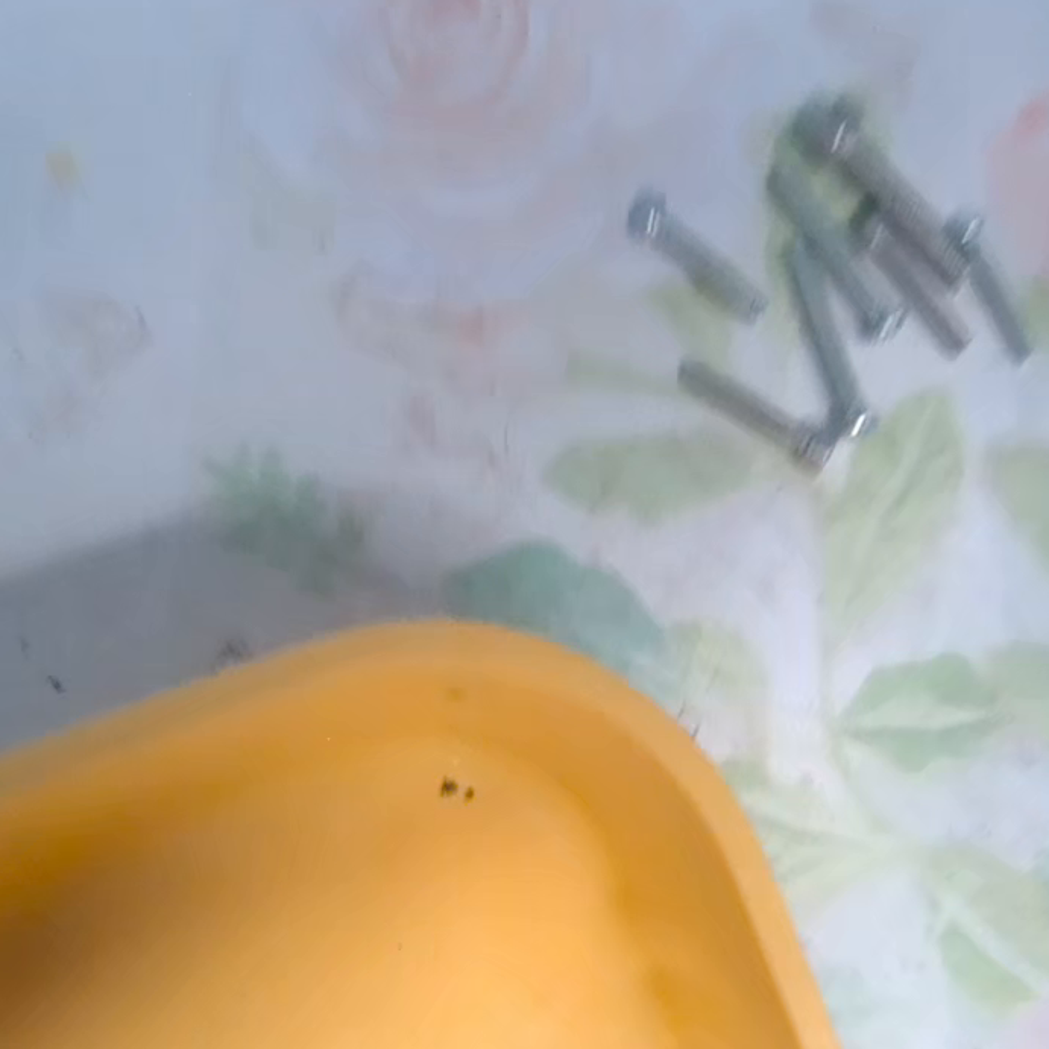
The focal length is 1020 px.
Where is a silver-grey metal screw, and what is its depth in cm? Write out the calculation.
Pixel: (655, 222)
Endpoints: (632, 201), (756, 320)
Span in pixels = sqrt((756 - 632)^2 + (320 - 201)^2) = 172 px
Actual span: about 3.7 cm
Distance = focal length * actual span / span in pixels = 1020 * 3.7 / 172 = 21.9 cm
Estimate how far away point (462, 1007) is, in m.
0.191
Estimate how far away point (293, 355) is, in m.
0.207
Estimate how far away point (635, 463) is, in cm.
21.4
